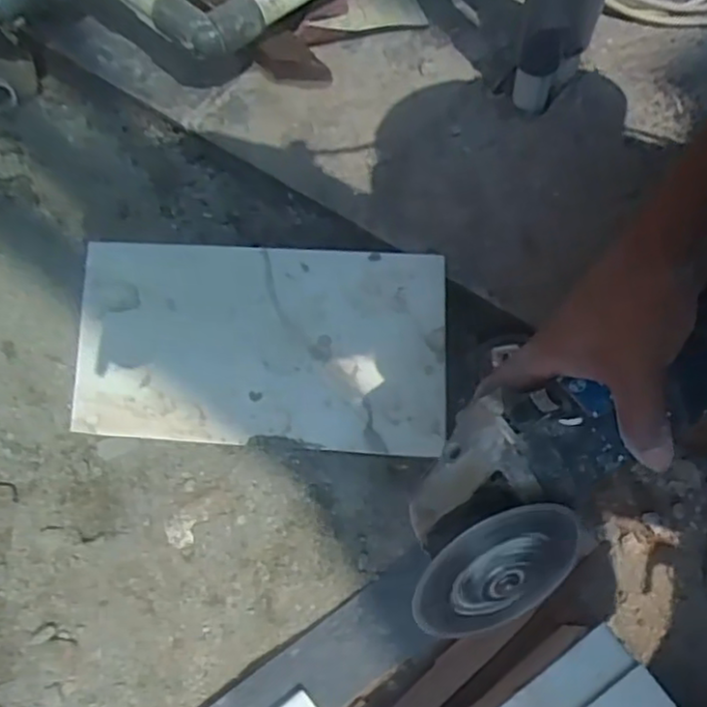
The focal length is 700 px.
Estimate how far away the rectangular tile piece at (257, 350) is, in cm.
55.4
